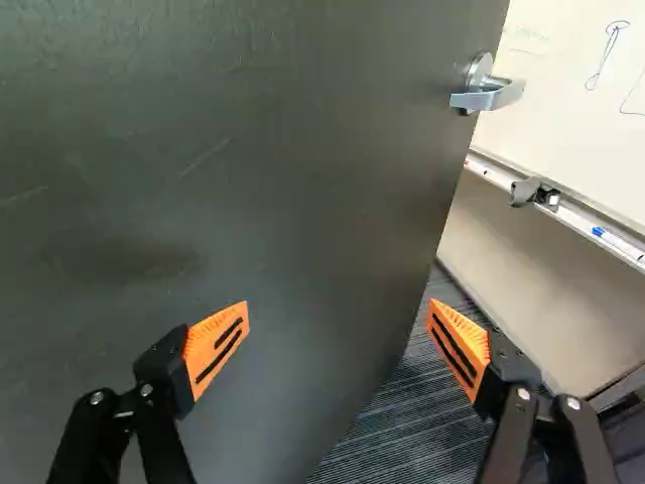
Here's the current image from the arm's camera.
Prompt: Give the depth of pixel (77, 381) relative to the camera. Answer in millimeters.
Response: Looks like 145 mm.

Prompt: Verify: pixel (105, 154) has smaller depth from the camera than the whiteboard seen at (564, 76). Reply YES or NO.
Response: YES

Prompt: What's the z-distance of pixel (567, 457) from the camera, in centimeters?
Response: Approximately 8.8 cm.

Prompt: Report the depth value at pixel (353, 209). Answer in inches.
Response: It's 11.3 in away.

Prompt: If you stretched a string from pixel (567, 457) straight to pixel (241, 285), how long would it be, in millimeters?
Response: Looks like 217 mm.

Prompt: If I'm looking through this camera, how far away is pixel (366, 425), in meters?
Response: It's 0.866 m away.

